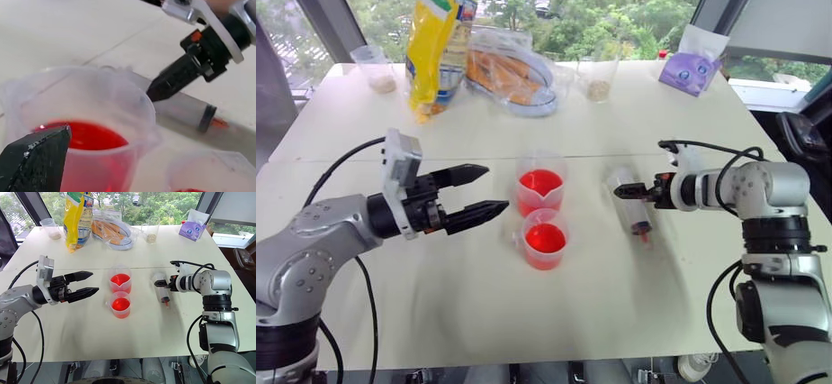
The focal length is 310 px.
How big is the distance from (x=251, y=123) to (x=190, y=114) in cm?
8.7

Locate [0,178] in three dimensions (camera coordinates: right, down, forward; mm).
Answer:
(-27, 17, 65)

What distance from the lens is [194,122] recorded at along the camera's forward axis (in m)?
0.372

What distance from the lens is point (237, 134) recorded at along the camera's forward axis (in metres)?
0.370

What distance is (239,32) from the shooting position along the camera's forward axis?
1.076 feet

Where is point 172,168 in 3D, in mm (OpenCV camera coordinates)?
(30, 50, 204)

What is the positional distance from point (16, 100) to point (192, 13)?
22.1 centimetres

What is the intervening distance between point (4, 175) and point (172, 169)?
15.3 centimetres

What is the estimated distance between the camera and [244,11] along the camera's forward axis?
327 millimetres

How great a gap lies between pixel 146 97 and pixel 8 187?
0.179 metres

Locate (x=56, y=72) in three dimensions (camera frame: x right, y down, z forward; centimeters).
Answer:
(-5.3, -1.7, 23.6)

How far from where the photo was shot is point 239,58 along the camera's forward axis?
32.9 centimetres

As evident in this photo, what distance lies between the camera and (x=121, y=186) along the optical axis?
209 millimetres

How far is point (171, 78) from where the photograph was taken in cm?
34.7

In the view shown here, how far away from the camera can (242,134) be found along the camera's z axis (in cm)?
37.2

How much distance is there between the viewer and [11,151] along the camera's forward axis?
2.95 inches
